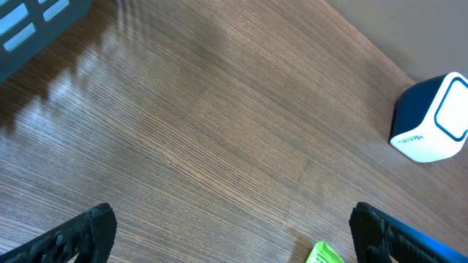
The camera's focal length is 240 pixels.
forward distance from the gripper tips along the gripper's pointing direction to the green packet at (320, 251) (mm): 112
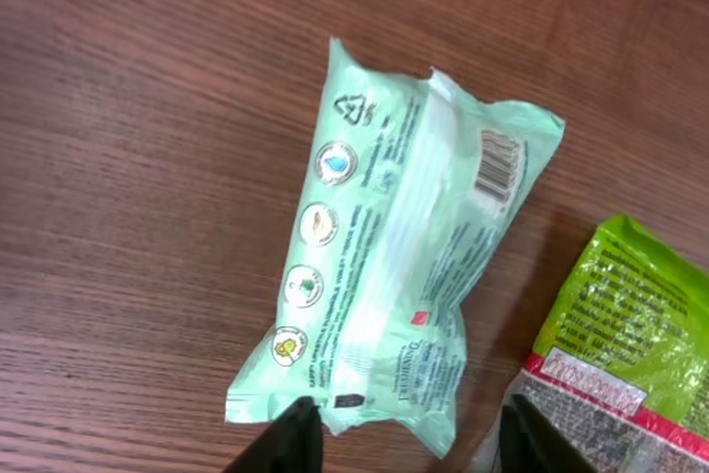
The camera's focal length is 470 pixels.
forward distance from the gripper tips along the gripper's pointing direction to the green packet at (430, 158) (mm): 63
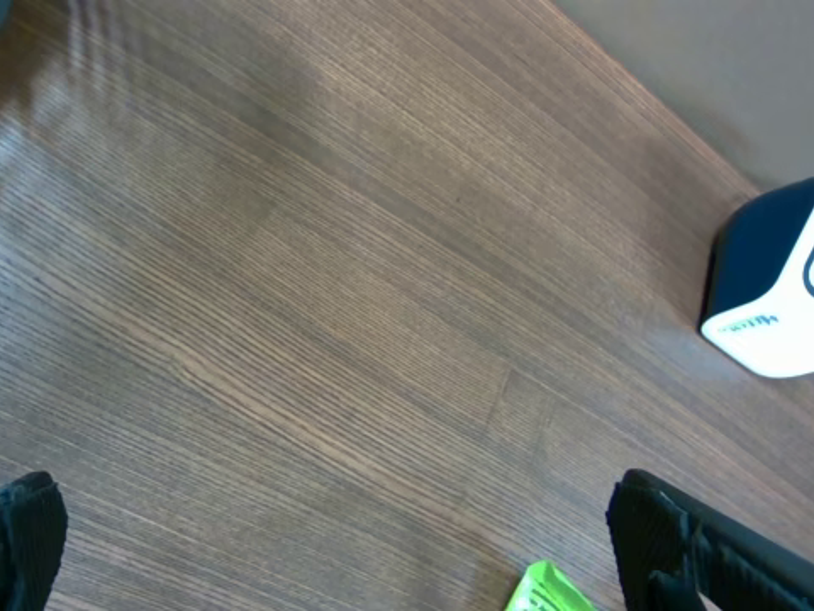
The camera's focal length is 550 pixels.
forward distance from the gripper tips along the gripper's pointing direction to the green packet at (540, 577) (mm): 115
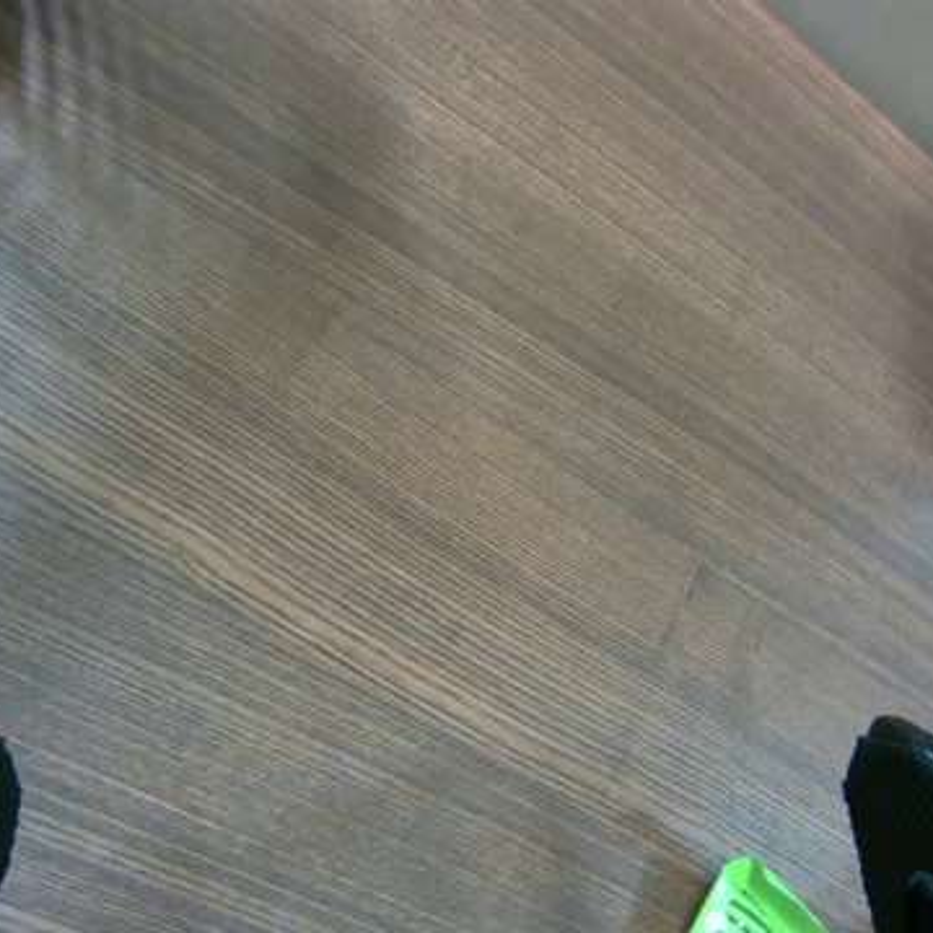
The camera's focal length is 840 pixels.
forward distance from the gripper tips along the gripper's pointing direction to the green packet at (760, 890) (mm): 114
